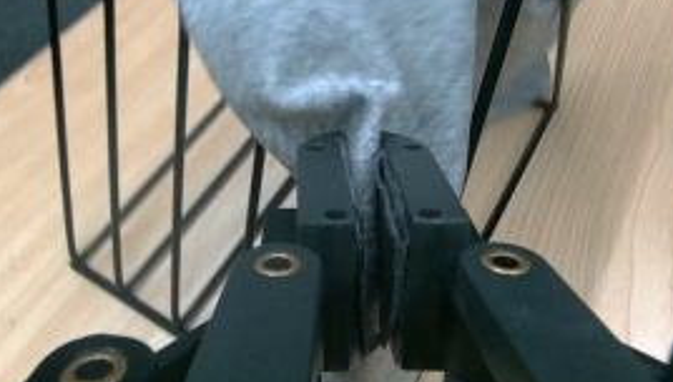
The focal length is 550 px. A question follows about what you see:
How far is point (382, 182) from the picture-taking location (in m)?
0.10

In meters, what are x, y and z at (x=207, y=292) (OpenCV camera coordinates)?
(-0.057, 0.045, 0.239)

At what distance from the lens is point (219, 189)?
0.27 metres

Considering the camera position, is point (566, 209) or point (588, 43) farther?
point (588, 43)

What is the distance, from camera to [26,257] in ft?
0.85

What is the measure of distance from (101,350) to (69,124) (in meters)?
0.28

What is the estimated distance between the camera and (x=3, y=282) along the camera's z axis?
0.25m

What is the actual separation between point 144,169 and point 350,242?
22.5 centimetres

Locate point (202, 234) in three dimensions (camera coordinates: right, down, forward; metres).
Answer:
(-0.064, 0.021, 0.257)

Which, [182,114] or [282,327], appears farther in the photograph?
[182,114]

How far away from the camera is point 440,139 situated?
144mm

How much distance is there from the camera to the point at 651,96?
0.28m

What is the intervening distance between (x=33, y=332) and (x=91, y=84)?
15.5cm

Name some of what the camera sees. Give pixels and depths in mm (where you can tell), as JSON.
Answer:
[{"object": "rack", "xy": [111, 89]}, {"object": "grey cloth", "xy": [340, 1], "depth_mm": 130}]

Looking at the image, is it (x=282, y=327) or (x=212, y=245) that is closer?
(x=282, y=327)

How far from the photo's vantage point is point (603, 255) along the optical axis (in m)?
0.24

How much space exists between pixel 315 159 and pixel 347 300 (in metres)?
0.03

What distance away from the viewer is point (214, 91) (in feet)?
1.02
